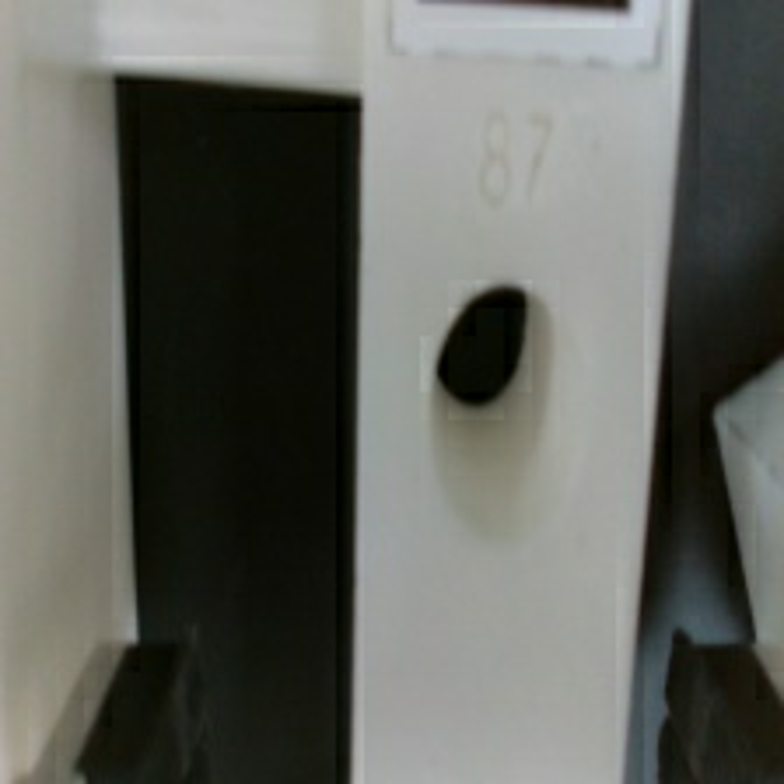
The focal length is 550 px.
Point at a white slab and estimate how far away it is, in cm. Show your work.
Position in the image: (502, 547)
Edges: (363, 391), (654, 395)
Size in the image = sqrt((654 - 363)**2 + (395 - 391)**2) = 291 px
True size ~ 3.0 cm
Depth = focal length * true size / size in the image = 550 * 3.0 / 291 = 5.7 cm
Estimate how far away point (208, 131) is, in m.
0.08
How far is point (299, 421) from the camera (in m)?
0.09
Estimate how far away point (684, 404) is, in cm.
8.7
